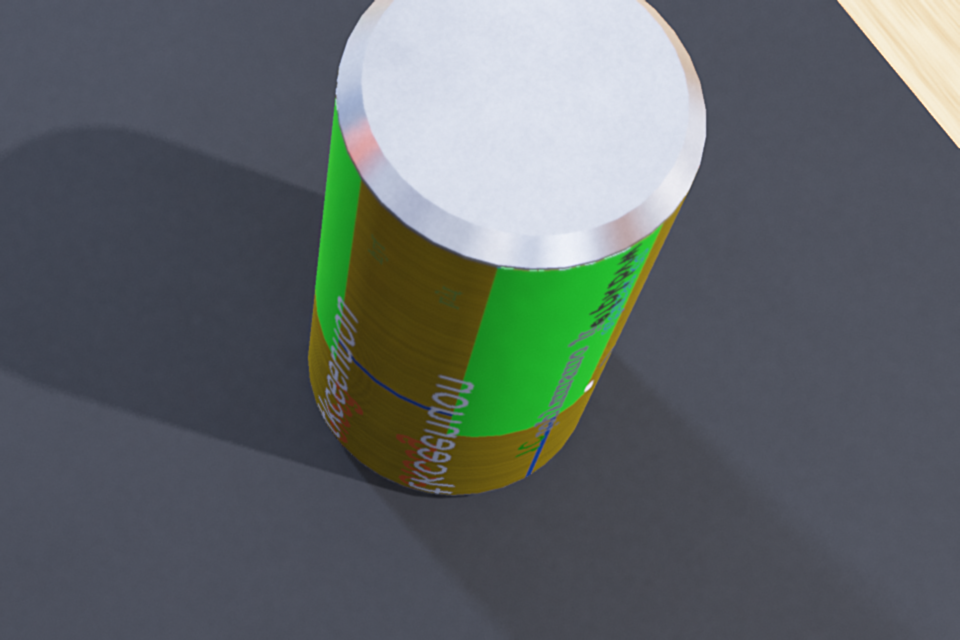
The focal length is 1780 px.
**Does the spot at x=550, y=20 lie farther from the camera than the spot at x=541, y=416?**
No

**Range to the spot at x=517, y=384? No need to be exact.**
35 centimeters

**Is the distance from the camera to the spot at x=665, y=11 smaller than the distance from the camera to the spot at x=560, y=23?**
No

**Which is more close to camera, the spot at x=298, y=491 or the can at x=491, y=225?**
The can at x=491, y=225

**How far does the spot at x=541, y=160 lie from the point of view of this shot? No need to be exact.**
31 centimeters

